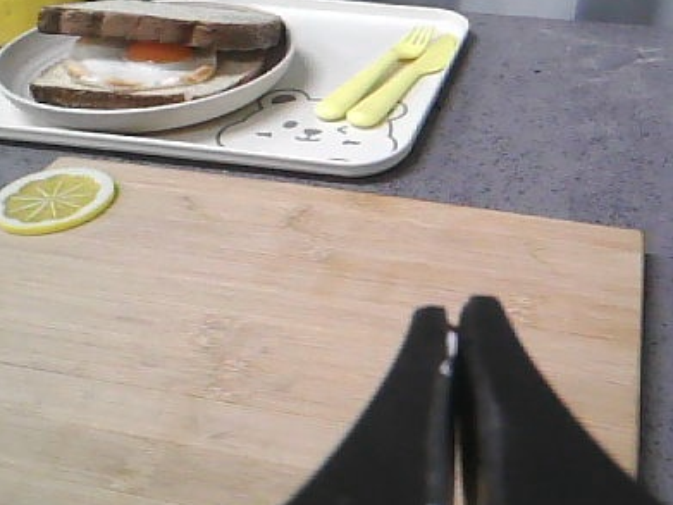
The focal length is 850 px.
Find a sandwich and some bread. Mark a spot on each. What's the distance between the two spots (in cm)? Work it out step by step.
Sandwich: at (138, 54), depth: about 57.4 cm
Bread: at (191, 23), depth: about 55.8 cm
Offset across the image: about 4.5 cm
Depth offset = 57.4 - 55.8 = 1.6 cm
Total distance = sqrt(offset across the image^2 + depth offset^2) = sqrt(4.5^2 + 1.6^2) = 4.8 cm
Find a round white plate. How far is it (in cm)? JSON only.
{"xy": [19, 62], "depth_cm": 59.9}
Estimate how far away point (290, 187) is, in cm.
45.7
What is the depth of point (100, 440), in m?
0.309
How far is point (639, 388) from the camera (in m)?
0.335
